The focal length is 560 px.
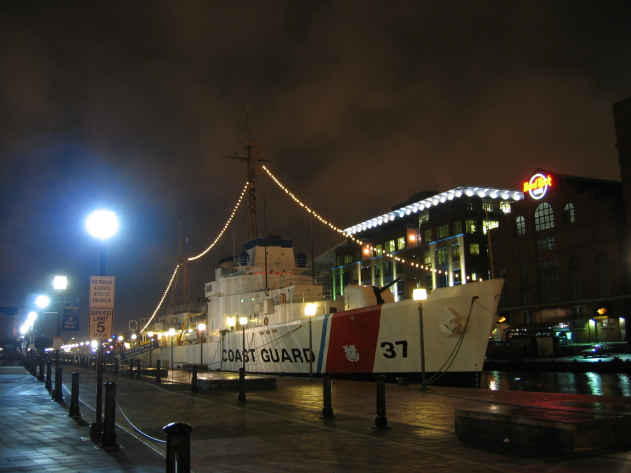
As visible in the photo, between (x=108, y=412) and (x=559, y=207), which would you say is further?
(x=559, y=207)

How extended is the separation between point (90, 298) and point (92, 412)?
14.2ft

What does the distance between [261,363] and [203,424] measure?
1957 centimetres

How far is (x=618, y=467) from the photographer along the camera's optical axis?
20.4ft

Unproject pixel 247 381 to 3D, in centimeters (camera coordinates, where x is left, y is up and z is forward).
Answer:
(212, -451, 1739)

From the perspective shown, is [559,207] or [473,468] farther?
[559,207]

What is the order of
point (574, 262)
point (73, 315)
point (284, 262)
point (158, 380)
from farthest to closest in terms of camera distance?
point (574, 262)
point (284, 262)
point (73, 315)
point (158, 380)

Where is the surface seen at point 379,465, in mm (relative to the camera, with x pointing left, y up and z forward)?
(-757, -2692, 6574)

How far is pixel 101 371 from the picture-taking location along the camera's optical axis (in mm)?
9016

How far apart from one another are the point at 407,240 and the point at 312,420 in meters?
60.0

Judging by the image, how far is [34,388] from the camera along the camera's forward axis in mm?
19328

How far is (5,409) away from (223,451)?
7.95 meters

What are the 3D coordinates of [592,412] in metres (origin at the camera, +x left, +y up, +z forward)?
(-4.01, -2.54, 8.09)

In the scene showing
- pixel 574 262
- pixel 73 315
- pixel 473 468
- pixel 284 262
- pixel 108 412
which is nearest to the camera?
pixel 473 468

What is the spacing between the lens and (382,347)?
20.7 metres

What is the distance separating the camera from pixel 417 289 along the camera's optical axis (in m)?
17.2

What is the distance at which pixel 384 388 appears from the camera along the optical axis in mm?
9016

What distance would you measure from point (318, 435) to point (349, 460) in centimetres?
203

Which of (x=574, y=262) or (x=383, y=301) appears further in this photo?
(x=574, y=262)

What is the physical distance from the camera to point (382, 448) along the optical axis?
24.9 feet

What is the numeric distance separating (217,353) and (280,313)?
730 centimetres

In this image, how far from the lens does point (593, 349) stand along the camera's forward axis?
36969 mm

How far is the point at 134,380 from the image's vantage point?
23984 mm
